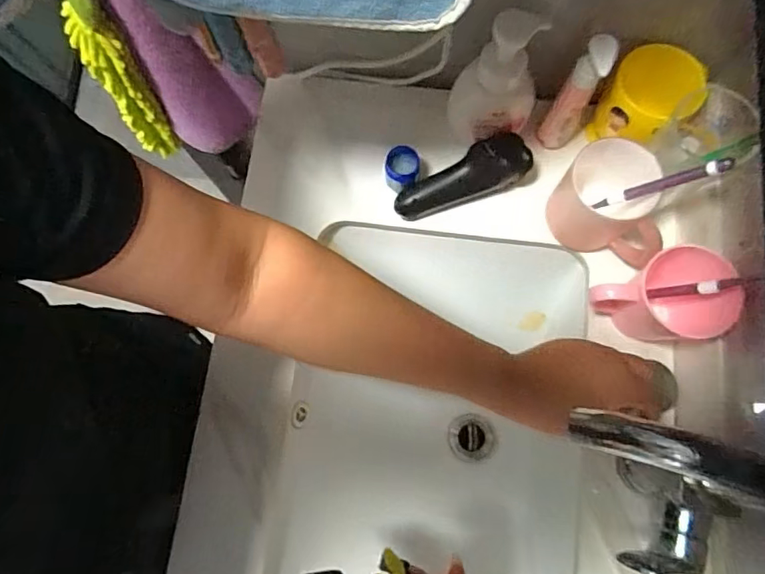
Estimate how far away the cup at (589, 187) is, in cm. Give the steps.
Edges: (628, 140), (628, 266)
Physical size: about 12.8 cm
Apparent size = 266 - 140 = 126 px
Focal length: about 520 px
Distance from the camera = focal length * physical size / apparent size = 520 * 12.8 / 126 = 52.8 cm
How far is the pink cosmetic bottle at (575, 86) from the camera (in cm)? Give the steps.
Edges: (612, 35), (547, 149)
Physical size: about 13.2 cm
Apparent size = sqrt((612 - 547)^2 + (149 - 35)^2) = 131 px
Distance from the camera = focal length * physical size / apparent size = 520 * 13.2 / 131 = 52.4 cm
